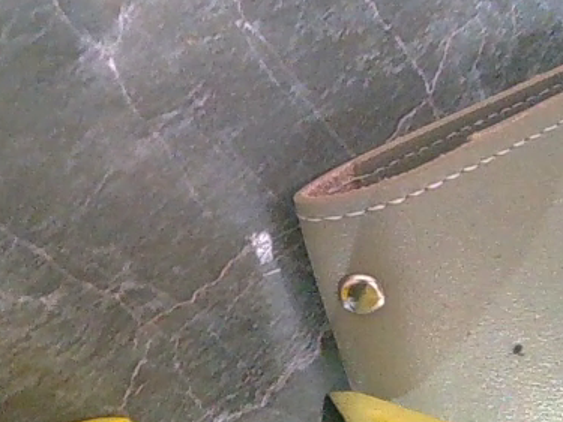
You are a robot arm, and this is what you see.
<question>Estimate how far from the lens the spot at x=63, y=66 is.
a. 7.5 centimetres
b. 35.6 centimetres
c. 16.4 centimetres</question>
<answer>a</answer>
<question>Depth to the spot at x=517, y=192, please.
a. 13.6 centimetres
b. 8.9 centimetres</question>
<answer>b</answer>
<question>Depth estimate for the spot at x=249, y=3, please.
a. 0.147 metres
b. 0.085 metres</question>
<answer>b</answer>
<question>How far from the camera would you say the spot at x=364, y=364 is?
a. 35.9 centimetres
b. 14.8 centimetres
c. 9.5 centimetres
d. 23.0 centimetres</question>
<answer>c</answer>
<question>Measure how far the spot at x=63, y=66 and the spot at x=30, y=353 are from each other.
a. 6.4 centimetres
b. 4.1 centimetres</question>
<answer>b</answer>
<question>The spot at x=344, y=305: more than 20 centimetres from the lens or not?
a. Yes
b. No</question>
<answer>b</answer>
